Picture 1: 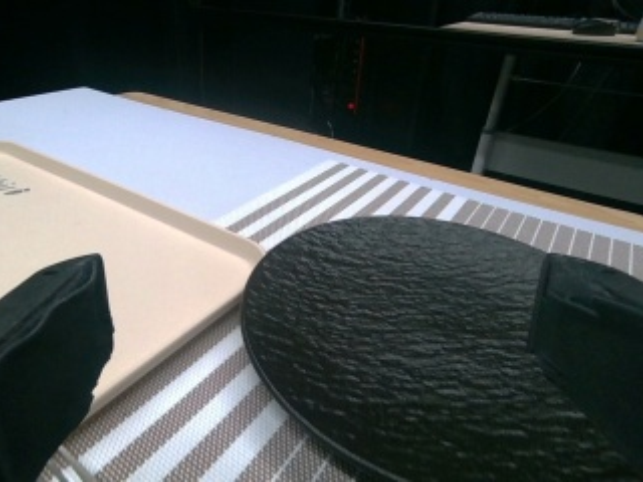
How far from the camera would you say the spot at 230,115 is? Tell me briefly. The spot at 230,115 sits 61.2cm from the camera.
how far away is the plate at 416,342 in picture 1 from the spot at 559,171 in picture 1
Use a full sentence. The direct distance between the spot at 559,171 in picture 1 and the plate at 416,342 in picture 1 works out to 153.3cm.
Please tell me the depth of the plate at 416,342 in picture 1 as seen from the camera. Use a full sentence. The plate at 416,342 in picture 1 has a depth from the camera of 23.3cm.
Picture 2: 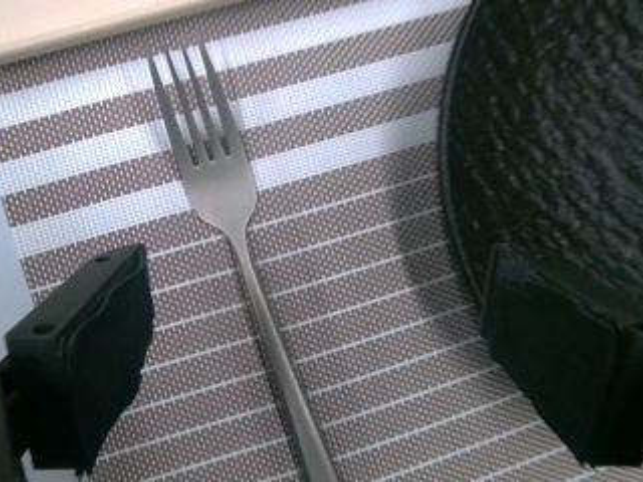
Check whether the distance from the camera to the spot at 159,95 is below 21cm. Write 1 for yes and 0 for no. 1
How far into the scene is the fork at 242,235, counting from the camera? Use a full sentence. In camera coordinates, the fork at 242,235 has a depth of 15.4cm.
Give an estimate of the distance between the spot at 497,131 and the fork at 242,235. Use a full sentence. The 3D distance between the spot at 497,131 and the fork at 242,235 comes to 9.5cm.
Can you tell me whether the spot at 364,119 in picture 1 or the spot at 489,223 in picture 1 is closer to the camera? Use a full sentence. The spot at 364,119 in picture 1 and the spot at 489,223 in picture 1 differ in depth, and the closer of them is the spot at 489,223 in picture 1.
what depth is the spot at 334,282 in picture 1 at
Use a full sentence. The range from the camera to the spot at 334,282 in picture 1 is 26.6cm.
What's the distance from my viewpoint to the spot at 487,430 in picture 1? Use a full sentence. Measured from the camera, the spot at 487,430 in picture 1 is 18.6cm away.
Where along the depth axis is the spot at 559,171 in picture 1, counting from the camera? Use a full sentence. Relative to the camera, the spot at 559,171 in picture 1 sits at a depth of 154.3cm.
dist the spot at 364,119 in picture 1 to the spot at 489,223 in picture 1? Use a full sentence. From the spot at 364,119 in picture 1 to the spot at 489,223 in picture 1 it is 154.9cm.
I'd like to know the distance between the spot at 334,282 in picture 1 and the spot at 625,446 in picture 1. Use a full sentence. As the crow flies, the spot at 334,282 in picture 1 to the spot at 625,446 in picture 1 is 19.9cm.
